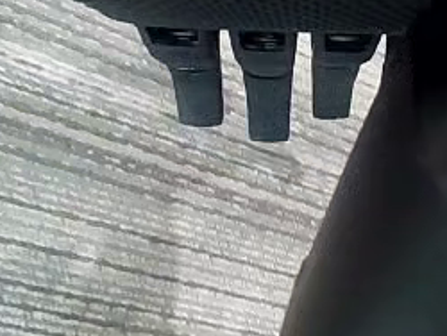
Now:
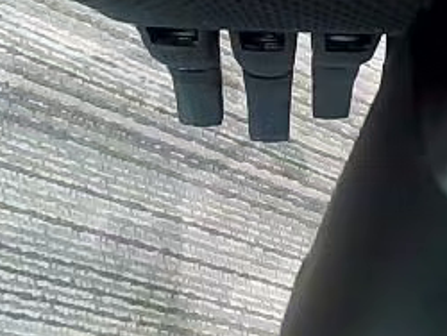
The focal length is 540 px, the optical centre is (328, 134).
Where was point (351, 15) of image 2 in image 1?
on the gripper
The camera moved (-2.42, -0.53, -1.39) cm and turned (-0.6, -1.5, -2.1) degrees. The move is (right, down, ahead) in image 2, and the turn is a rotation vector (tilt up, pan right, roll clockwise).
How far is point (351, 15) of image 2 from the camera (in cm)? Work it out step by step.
Same point in image 1: it moves with the camera, so can't triangulate
Depth ≈ 7.2 cm
